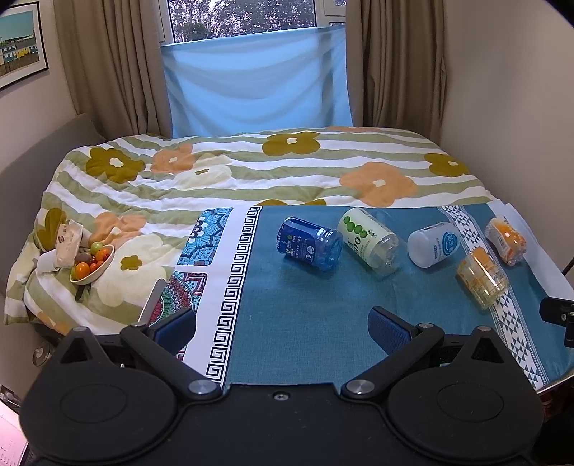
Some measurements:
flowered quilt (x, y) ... (251, 169)
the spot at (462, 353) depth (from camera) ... 2.7 inches.
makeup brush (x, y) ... Makeup brush not visible.
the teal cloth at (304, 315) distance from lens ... 14.1 inches.
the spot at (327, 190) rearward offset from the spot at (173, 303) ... 20.4 inches.
